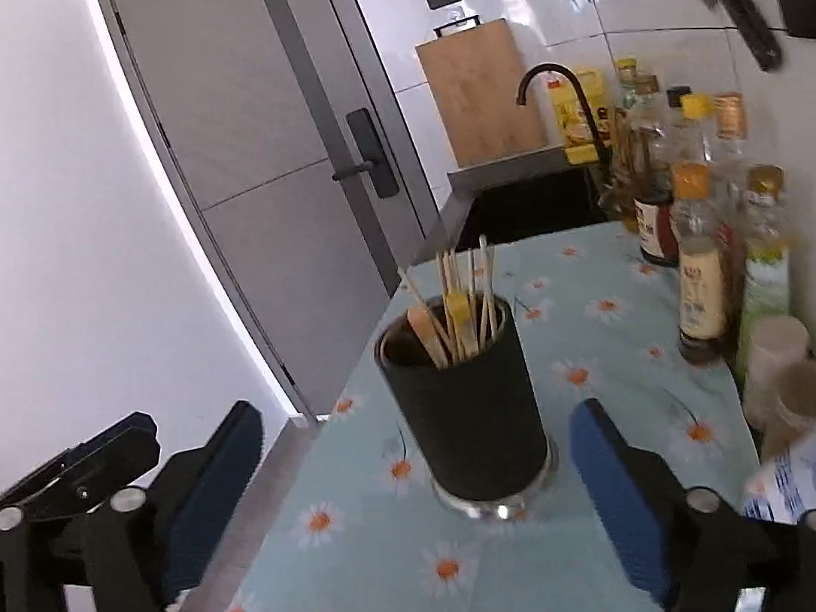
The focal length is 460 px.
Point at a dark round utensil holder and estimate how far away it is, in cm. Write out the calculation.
Pixel: (474, 421)
Edge pixels: (407, 420), (531, 386)
Size in pixels = sqrt((531 - 407)**2 + (420 - 386)**2) = 129 px
Physical size ~ 9.7 cm
Depth = focal length * physical size / size in pixels = 460 * 9.7 / 129 = 34.6 cm
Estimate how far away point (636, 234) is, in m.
0.679
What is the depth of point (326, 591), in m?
0.332
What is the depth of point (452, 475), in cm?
35.8
